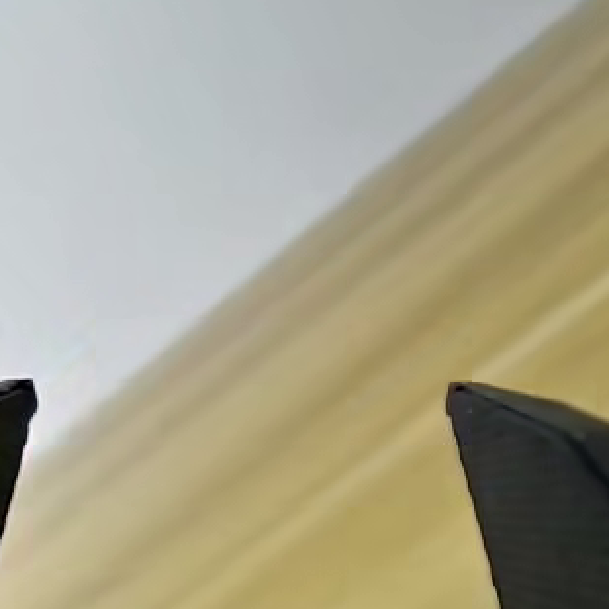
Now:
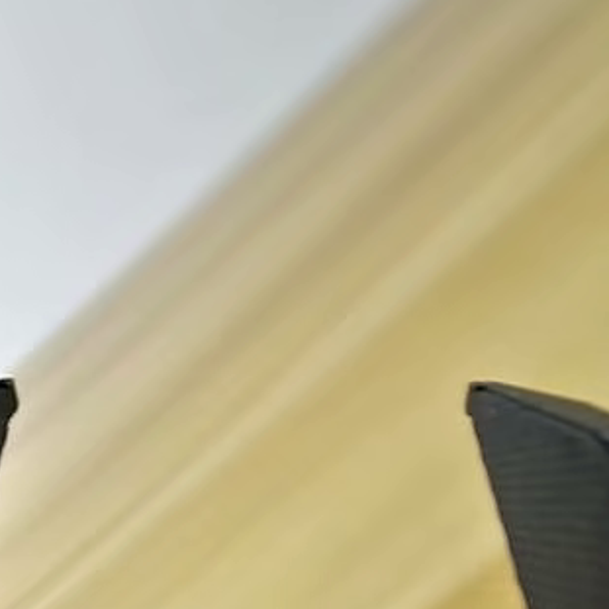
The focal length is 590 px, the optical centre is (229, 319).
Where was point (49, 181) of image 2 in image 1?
[220, 141]
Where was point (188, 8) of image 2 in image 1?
out of view
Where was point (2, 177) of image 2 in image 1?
[178, 135]
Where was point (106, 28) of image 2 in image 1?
out of view
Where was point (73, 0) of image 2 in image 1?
out of view
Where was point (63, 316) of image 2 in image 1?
[216, 273]
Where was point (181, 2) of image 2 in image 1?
out of view
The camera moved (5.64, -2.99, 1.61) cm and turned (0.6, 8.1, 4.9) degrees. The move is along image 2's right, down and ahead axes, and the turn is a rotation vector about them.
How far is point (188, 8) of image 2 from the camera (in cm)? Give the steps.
Same point in image 1: out of view, so can't triangulate
Depth: about 47.8 cm
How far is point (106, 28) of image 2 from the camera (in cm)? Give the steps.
Same point in image 1: out of view, so can't triangulate
Depth: about 46.8 cm
